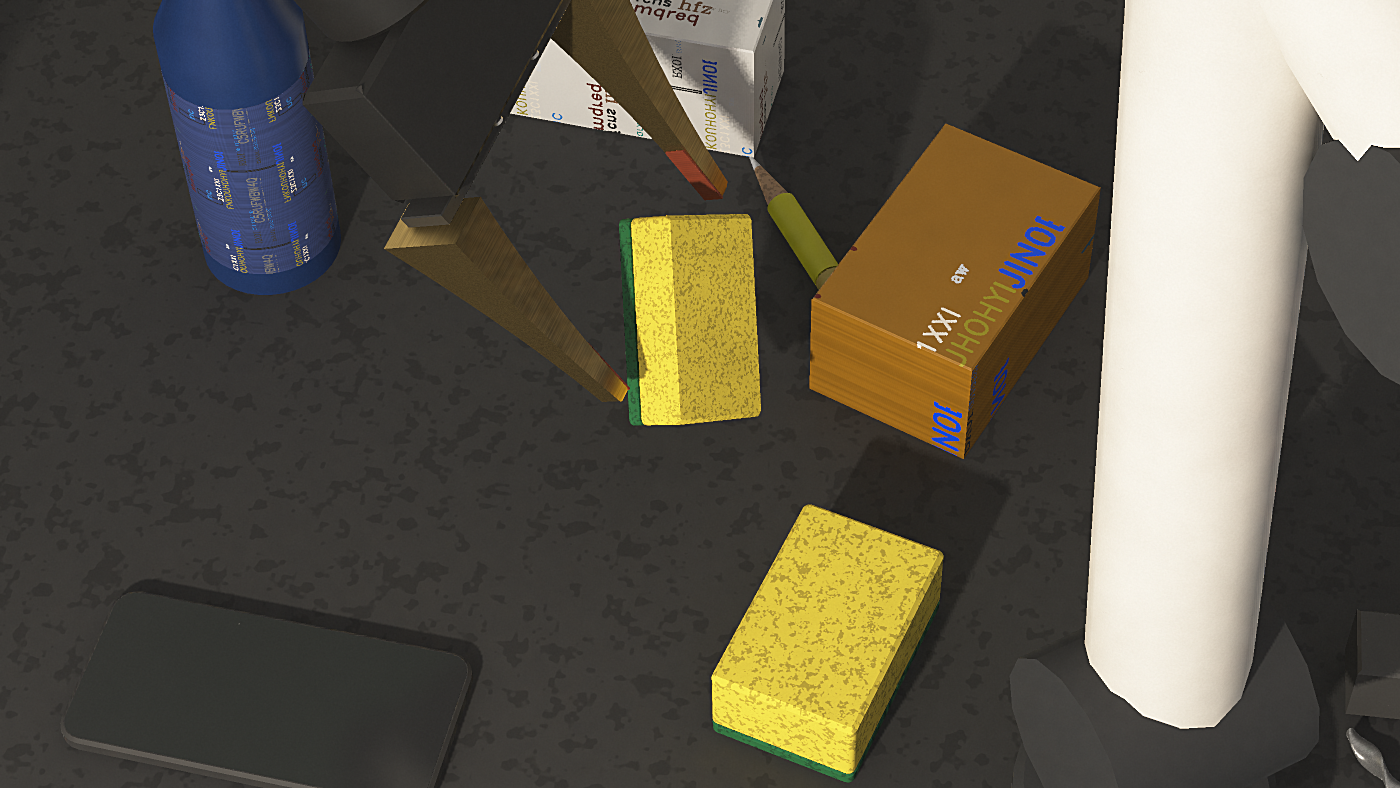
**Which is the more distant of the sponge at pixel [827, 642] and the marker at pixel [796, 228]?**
the marker

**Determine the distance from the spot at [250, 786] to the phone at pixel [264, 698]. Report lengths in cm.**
approximately 4 centimeters

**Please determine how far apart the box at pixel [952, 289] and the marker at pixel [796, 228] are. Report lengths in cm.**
approximately 12 centimeters

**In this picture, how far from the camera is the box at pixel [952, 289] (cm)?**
approximately 123 centimeters

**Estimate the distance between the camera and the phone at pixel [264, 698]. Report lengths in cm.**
approximately 117 centimeters

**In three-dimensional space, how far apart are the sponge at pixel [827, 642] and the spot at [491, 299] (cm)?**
approximately 20 centimeters

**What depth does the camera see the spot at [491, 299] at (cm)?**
approximately 110 centimeters

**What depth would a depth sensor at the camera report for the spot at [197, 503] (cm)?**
approximately 124 centimeters

